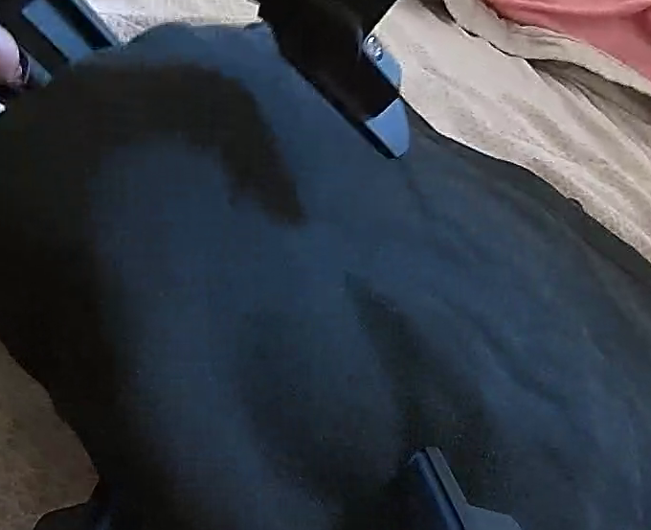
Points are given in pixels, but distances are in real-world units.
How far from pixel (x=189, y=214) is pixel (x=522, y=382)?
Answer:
The distance is about 3.7 in.
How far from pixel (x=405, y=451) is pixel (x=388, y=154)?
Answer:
The distance is about 2.9 in.
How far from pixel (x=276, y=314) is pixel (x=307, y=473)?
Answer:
The distance is about 1.3 in.
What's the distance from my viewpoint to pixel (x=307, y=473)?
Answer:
Pixel (x=307, y=473) sits about 4.2 in away.
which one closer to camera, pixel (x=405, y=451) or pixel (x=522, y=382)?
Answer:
That would be pixel (x=405, y=451).
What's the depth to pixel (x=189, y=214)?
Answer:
The camera is 4.7 in from pixel (x=189, y=214).
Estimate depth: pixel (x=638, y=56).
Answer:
Around 19.0 in.
